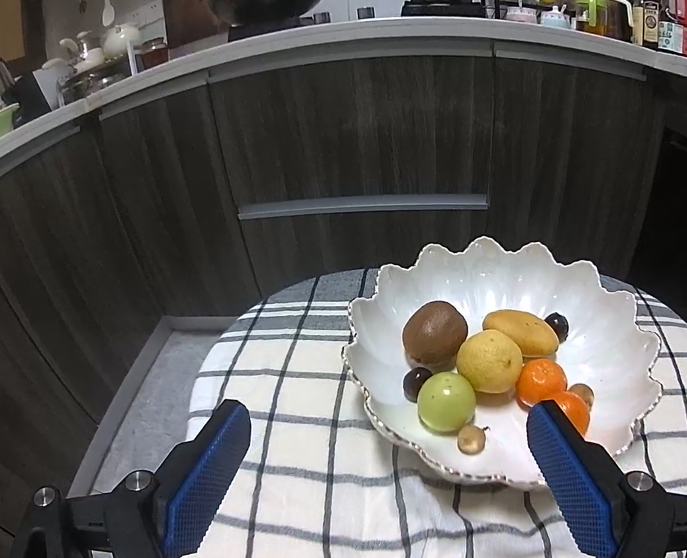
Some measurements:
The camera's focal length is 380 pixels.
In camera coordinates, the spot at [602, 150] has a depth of 26 inches.
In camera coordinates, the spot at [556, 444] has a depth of 3 inches.
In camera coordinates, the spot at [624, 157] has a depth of 25 inches.
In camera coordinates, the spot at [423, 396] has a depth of 11 inches.
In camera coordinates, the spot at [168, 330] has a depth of 47 inches.
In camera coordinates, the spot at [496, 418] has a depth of 11 inches.
